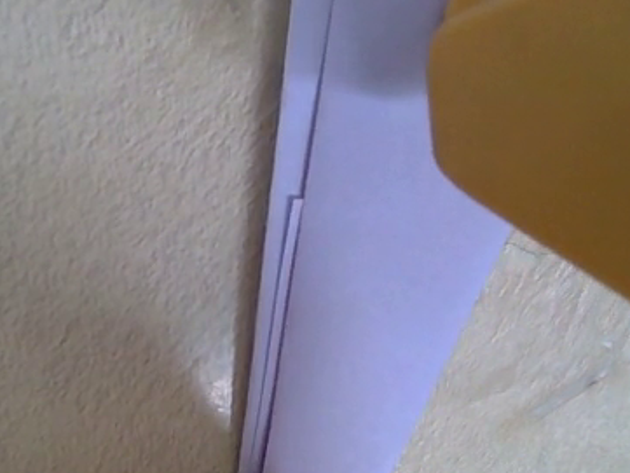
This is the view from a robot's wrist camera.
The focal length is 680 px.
From the look of it, the spot at x=119, y=30 is 7 centimeters from the camera.
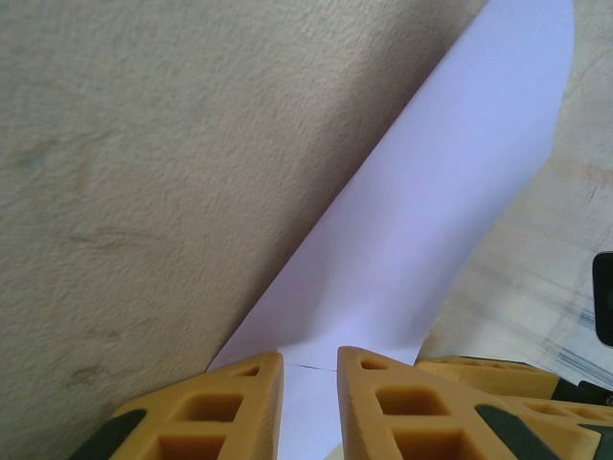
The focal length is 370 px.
From the look of it, the spot at x=567, y=172 is 21 centimeters from the camera.
